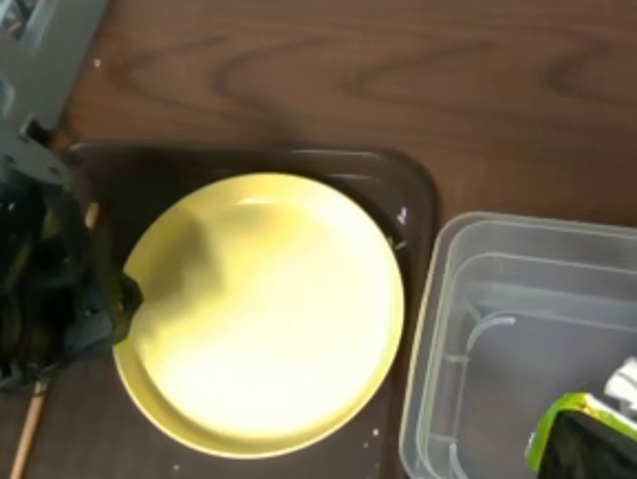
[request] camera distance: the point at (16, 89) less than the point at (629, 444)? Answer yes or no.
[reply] No.
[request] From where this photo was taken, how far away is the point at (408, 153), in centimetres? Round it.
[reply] 50
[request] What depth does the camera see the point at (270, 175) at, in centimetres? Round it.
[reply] 49
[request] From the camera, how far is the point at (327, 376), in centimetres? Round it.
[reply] 44
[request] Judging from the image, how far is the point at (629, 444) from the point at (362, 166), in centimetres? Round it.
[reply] 41
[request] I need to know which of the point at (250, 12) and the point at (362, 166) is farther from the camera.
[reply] point at (250, 12)
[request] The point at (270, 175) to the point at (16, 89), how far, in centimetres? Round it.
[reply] 21
